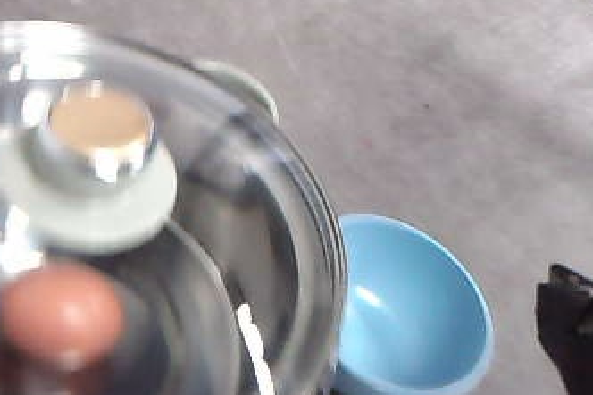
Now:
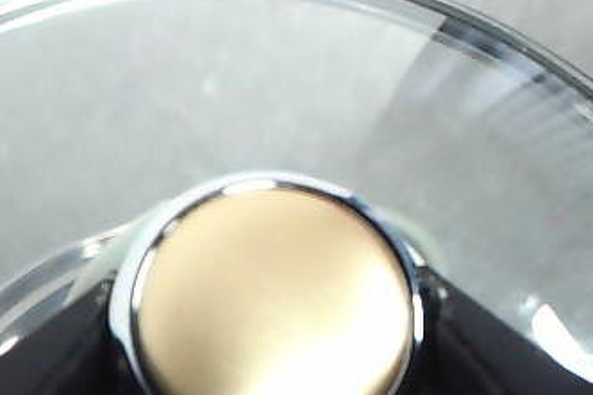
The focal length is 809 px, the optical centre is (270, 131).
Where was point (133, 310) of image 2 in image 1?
moved
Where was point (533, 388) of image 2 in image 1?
on the gripper
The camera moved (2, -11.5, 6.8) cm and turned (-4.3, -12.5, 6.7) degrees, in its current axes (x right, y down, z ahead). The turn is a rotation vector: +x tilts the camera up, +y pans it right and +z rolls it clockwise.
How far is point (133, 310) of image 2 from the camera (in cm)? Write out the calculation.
Match in image 1: it moved, so can't triangulate
Depth ≈ 10.2 cm
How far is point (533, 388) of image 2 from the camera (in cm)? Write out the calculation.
Match in image 1: it moves with the camera, so can't triangulate
Depth ≈ 9.0 cm
